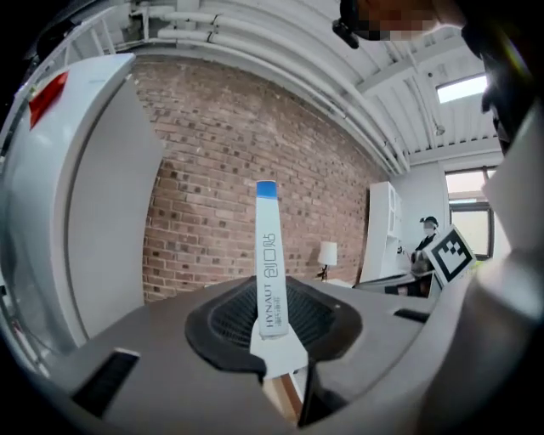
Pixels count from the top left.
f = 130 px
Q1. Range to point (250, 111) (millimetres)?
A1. About 823 mm.

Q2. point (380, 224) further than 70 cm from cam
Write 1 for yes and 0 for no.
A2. 1

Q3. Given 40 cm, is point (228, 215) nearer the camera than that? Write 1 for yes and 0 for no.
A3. 0

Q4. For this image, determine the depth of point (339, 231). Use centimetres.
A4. Depth: 124.4 cm.

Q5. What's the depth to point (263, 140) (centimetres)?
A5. Looks like 87.4 cm.

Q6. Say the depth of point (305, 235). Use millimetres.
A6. I'd estimate 1040 mm.

